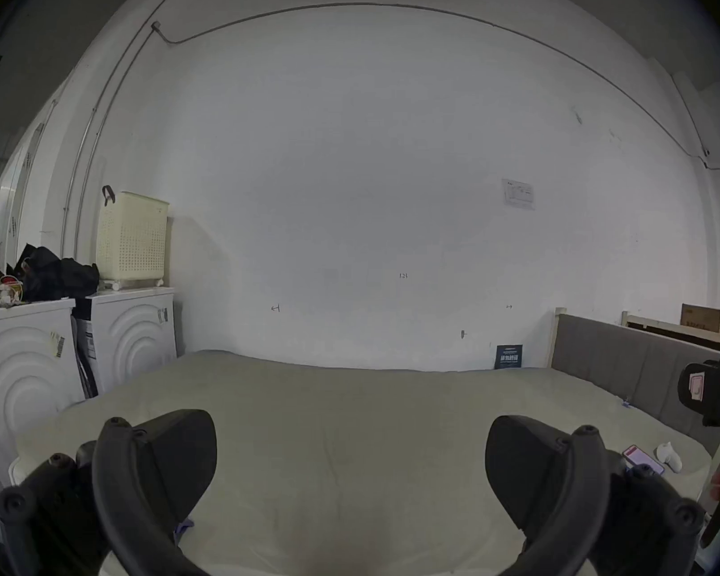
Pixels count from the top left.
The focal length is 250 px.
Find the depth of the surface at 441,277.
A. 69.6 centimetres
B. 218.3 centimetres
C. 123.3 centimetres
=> C.
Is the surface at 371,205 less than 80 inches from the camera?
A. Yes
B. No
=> A.
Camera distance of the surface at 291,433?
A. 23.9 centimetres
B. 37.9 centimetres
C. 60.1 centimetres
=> C.
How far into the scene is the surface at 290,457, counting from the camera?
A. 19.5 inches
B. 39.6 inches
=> A.
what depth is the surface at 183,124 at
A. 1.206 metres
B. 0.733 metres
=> A.
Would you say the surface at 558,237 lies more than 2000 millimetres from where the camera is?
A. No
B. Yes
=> A.
